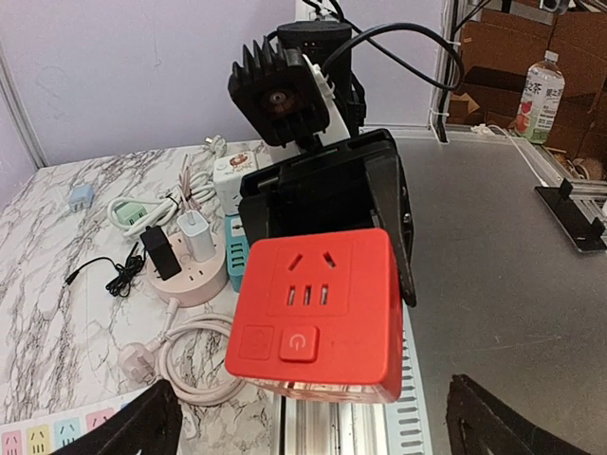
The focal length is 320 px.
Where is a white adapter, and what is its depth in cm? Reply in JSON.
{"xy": [230, 168], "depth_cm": 37.9}
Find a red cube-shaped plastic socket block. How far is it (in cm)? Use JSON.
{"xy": [317, 336], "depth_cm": 10.1}
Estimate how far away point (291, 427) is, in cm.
24.6
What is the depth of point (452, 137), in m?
0.610
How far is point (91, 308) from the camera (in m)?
0.337
